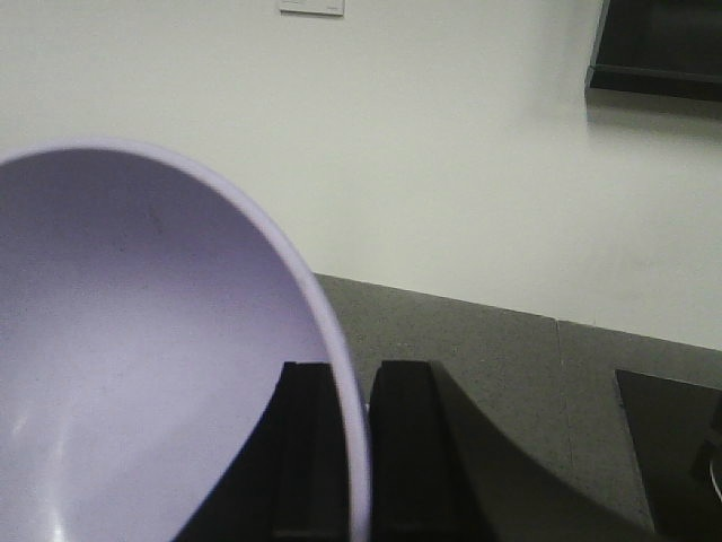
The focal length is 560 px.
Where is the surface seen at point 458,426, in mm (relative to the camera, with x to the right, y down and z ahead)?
(14, 26, 86)

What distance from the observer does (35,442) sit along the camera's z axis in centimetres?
15.4

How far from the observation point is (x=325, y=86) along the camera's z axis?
735mm

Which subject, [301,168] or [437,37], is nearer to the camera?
[437,37]

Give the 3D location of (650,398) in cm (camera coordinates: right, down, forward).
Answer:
(30.6, 15.4, 61.0)

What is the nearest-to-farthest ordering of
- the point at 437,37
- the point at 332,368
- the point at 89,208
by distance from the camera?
the point at 332,368 → the point at 89,208 → the point at 437,37

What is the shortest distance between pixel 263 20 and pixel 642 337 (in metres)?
0.636

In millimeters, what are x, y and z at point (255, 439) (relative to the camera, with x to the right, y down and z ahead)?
(-16, 28, 85)

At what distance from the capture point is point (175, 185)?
12.5 centimetres

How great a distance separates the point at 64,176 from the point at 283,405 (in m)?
0.077

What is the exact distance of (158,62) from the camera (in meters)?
0.785

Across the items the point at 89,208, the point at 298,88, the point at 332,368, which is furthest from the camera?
the point at 298,88

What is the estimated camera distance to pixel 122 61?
0.798 metres

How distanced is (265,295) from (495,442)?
7.5 cm

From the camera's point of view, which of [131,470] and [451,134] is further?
[451,134]

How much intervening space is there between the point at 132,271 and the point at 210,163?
69.9 centimetres

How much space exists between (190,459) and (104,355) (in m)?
0.038

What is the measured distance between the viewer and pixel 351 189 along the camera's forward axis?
77.7cm

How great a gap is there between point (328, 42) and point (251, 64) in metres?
0.113

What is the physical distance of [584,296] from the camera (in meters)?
0.742

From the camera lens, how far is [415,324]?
2.376 feet

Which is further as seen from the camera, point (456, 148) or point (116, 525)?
point (456, 148)

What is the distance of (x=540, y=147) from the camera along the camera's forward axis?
690mm
